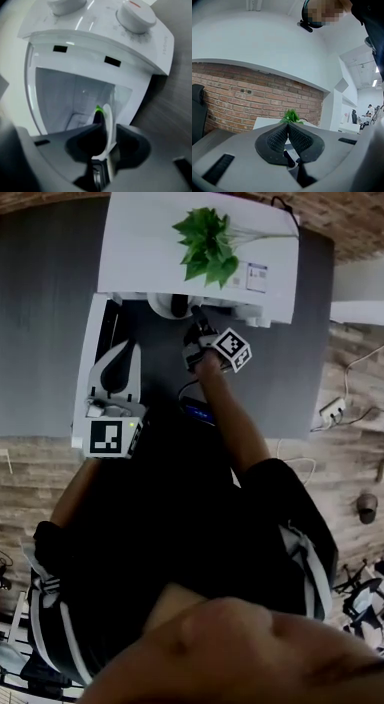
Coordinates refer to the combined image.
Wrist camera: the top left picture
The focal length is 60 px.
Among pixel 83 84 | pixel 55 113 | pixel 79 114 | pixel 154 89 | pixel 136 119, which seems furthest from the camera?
pixel 79 114

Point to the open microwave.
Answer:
(99, 37)

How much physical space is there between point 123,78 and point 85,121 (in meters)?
0.367

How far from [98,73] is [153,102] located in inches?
4.53

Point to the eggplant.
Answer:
[98, 114]

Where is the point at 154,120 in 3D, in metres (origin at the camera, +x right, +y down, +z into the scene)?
(0.103, 0.045, 0.073)

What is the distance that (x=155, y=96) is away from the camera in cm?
8.1

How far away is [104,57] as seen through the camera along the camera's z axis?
0.246 feet

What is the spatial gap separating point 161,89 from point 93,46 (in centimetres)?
12.9

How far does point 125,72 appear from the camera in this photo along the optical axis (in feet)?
0.268

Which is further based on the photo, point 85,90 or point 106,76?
point 85,90

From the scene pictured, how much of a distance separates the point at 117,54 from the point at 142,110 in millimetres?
124

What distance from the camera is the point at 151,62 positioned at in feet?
0.161

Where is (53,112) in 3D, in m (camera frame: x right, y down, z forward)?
(-0.170, 0.062, 0.221)

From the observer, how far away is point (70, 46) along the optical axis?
69 millimetres

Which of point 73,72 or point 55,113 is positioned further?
point 55,113

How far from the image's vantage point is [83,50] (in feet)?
0.235

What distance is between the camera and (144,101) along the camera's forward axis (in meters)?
0.106

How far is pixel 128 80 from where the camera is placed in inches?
3.38
